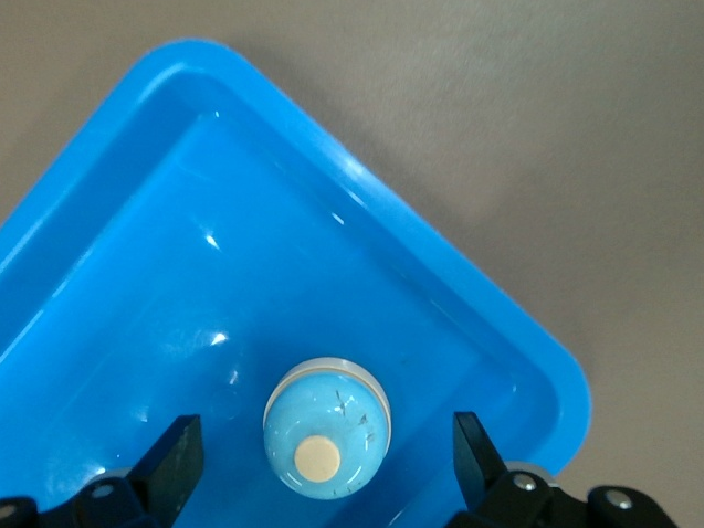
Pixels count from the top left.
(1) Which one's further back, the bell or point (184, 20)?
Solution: point (184, 20)
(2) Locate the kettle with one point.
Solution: no kettle in view
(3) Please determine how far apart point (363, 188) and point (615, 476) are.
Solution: 20.2 cm
